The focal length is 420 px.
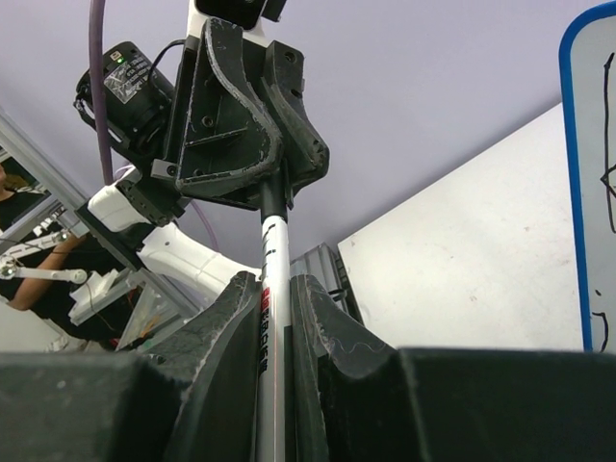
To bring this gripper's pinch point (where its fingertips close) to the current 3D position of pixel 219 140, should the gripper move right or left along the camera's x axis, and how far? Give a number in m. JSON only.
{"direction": "left", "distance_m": 0.033}

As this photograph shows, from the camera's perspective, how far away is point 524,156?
65.8 cm

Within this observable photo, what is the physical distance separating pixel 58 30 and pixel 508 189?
0.700 m

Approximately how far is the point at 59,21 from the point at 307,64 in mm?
372

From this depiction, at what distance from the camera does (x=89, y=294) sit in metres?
1.356

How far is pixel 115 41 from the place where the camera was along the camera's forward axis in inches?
23.92

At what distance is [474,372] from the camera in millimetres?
32

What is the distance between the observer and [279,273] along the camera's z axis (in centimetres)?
13.9

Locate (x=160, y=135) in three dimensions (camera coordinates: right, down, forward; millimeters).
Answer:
(-108, -70, 299)

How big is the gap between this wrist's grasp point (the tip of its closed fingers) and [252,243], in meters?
0.652

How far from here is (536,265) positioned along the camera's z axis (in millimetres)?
492

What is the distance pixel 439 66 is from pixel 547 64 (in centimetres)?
17.7

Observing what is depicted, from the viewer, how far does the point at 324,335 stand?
0.086 m

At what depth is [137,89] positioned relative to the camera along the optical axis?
0.927 feet

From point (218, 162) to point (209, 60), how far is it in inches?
2.18

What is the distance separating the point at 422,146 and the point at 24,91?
65.3 cm

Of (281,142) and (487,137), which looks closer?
(281,142)

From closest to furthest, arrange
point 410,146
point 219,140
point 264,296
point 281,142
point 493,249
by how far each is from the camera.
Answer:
point 264,296 < point 281,142 < point 219,140 < point 493,249 < point 410,146

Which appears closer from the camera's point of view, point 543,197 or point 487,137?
point 543,197

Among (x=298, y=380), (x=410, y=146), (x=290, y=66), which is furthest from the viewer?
(x=410, y=146)

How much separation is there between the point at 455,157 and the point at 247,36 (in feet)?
1.871

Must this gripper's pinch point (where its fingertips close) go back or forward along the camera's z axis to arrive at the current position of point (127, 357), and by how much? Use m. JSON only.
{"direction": "back", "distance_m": 0.117}

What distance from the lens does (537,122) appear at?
703 millimetres

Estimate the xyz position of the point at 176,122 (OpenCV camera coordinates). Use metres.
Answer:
(-0.075, -0.062, 0.234)

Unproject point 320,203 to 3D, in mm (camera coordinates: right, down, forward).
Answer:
(22, -50, 766)

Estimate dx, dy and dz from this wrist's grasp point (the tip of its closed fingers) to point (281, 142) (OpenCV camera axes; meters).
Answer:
(0.000, -0.055, 0.025)

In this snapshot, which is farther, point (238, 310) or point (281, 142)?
point (281, 142)
